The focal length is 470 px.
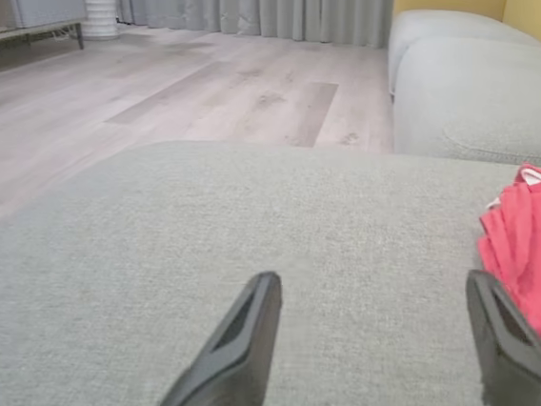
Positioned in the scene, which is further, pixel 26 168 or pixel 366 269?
pixel 26 168

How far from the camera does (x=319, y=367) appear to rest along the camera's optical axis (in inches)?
7.93

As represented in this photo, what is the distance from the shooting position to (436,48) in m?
1.28

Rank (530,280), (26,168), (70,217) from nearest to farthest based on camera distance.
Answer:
1. (530,280)
2. (70,217)
3. (26,168)

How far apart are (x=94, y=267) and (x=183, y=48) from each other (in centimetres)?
303.0

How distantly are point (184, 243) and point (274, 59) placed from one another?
107.13 inches

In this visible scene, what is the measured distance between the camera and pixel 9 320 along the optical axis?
0.25 m

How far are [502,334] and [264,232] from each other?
0.24 m

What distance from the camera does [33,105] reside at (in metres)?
1.91

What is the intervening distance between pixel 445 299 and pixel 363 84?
7.476 feet

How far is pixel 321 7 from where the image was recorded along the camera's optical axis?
139.52 inches

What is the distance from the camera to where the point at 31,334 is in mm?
239

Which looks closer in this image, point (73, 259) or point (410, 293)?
point (410, 293)

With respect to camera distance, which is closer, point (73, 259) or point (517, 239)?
point (517, 239)

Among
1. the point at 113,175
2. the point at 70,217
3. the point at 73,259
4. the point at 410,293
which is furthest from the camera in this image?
the point at 113,175

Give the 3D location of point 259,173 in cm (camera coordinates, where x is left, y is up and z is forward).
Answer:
(0.8, 2.4, 40.2)

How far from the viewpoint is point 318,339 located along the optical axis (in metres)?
0.22

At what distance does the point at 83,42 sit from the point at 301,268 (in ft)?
9.96

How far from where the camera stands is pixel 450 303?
0.23 m

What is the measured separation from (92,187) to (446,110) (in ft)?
1.80

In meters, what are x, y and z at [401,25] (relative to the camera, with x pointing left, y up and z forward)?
(-0.626, 0.855, 2.236)

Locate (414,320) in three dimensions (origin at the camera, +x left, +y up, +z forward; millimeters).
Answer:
(-72, -59, 222)

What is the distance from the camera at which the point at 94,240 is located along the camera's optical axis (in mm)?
316
